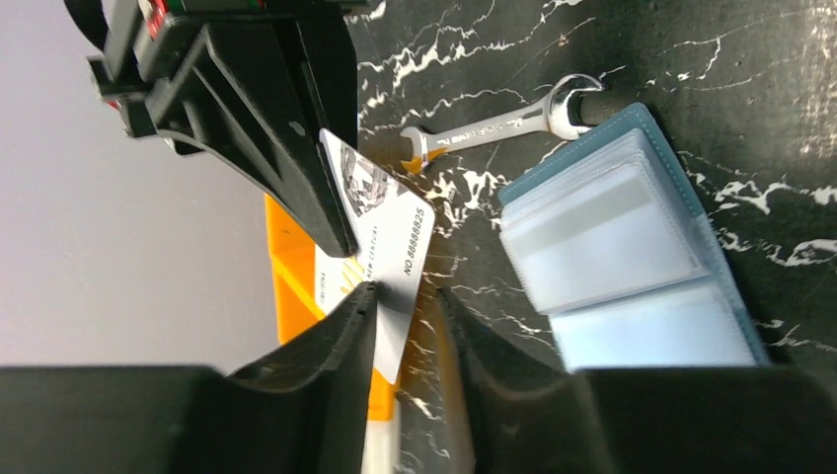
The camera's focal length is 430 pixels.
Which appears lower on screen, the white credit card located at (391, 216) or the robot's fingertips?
the robot's fingertips
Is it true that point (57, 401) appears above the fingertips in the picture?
no
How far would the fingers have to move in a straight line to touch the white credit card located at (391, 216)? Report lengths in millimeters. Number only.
33
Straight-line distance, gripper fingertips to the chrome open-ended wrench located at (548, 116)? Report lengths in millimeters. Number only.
145
